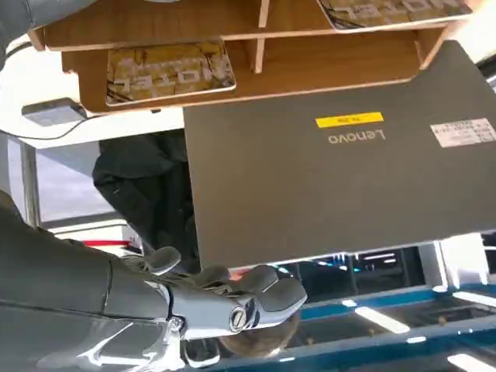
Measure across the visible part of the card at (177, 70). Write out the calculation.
Actual span ≈ 5.4 cm
Opposite edges: (106, 77), (231, 66)
Span in pixels = √((231 - 106)² + (77 - 66)²) = 125 px
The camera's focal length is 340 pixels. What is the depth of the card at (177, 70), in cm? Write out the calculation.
Distance from the camera = focal length × actual span / span in pixels = 340 × 5.4 / 125 = 14.7 cm
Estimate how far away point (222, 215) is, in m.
0.309
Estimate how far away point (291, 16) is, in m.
0.150
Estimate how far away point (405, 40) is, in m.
0.192
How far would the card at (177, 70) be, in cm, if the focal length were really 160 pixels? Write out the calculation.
Distance from the camera = focal length × actual span / span in pixels = 160 × 5.4 / 125 = 6.9 cm
